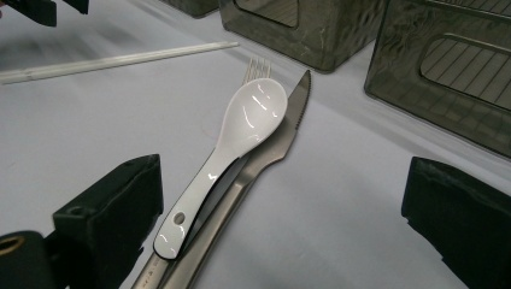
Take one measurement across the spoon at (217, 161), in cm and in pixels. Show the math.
Real size ≈ 13.1 cm
Edge pixels: (154, 245), (277, 82)
Apparent size = √((277 − 154)² + (245 − 82)²) = 204 px
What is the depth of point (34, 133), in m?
0.217
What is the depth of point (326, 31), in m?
0.203
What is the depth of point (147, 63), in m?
0.271
